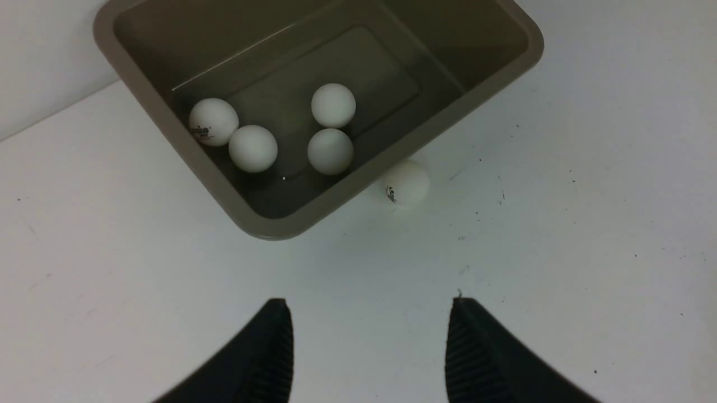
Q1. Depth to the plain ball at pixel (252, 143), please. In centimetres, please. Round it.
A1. 41 centimetres.

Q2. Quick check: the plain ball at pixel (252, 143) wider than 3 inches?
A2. No.

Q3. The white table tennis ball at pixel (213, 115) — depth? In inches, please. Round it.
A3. 16 inches.

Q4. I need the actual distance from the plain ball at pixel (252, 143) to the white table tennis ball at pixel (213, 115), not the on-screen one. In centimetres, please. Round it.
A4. 4 centimetres.

